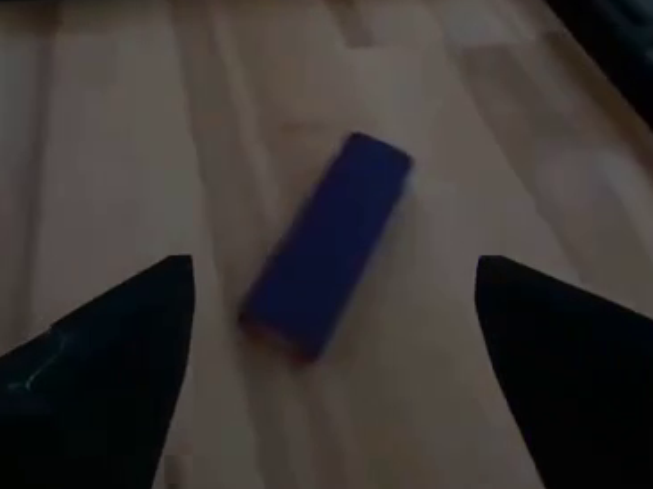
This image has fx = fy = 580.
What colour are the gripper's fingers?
Black
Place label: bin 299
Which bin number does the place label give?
The place label gives bin 299.
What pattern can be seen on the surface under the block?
It has wood grain with lighter and darker strips.
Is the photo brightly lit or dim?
The photo is dim, with everything looking quite dark.
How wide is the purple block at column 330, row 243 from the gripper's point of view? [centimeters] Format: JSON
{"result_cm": 2.6}
